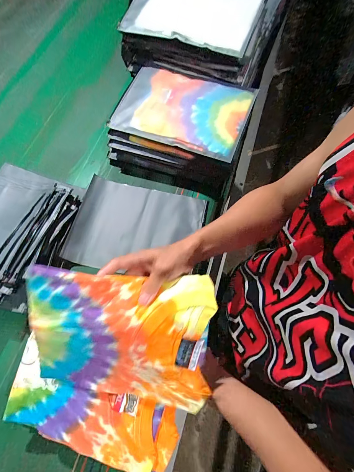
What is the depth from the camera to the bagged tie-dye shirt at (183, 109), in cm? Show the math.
Edge pixels: (122, 96), (243, 131)
Actual size across the line of sight ≈ 33.3 cm
Apparent size = sqrt((243 - 122)^2 + (131 - 96)^2) = 126 px
Focal length ≈ 240 px
Distance = focal length * actual size / apparent size = 240 * 33.3 / 126 = 63.4 cm
